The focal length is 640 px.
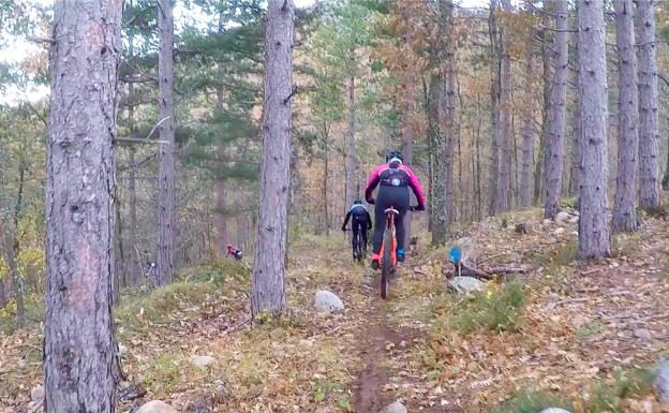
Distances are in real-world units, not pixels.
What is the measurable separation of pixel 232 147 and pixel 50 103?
25788 mm

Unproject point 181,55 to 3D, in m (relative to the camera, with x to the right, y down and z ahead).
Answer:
(-4.39, -4.35, 18.36)

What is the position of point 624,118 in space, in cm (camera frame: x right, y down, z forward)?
(526, -159, 1159)

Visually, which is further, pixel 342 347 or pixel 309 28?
pixel 309 28

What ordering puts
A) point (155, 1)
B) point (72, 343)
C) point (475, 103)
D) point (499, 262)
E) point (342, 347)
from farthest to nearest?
point (475, 103), point (155, 1), point (499, 262), point (342, 347), point (72, 343)

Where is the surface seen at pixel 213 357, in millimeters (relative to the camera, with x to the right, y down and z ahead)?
(-1296, 1624, 6863)

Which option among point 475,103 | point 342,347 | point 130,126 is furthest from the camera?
point 475,103

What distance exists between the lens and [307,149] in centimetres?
2333

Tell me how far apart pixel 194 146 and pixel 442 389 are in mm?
18121

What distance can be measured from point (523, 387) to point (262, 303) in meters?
4.07

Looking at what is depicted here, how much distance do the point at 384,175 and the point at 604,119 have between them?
10.9 feet

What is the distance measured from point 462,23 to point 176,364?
37.9ft

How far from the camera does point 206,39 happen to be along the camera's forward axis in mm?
18609

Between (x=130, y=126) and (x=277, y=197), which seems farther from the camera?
(x=130, y=126)

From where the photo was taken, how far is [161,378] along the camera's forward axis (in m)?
6.46

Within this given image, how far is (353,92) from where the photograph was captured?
29.6 metres

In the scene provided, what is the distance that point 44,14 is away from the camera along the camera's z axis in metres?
17.9

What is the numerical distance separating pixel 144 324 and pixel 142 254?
25.8m

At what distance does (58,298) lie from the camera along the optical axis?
4.32 meters

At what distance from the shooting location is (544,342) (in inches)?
241

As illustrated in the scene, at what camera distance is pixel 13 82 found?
1936 centimetres

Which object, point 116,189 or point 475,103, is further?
point 475,103

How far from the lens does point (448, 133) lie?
53.8 feet
